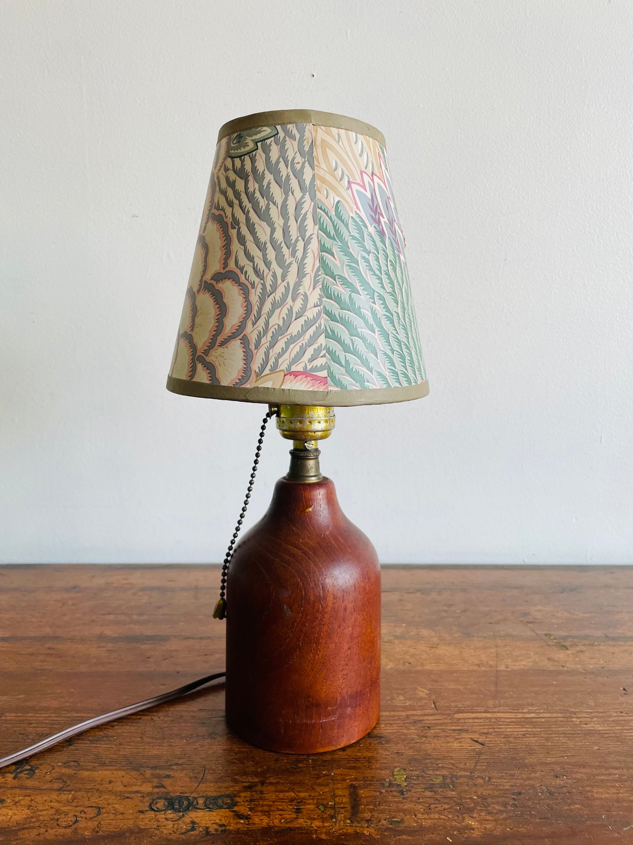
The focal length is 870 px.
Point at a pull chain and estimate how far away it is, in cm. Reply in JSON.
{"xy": [235, 532], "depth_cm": 54.0}
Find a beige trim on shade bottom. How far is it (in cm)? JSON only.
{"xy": [299, 395], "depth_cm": 45.1}
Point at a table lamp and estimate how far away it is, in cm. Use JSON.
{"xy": [304, 363], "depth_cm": 45.3}
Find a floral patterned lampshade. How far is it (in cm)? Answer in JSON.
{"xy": [299, 269], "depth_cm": 45.7}
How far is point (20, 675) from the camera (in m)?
0.589
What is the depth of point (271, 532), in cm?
51.7
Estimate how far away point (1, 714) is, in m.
0.543
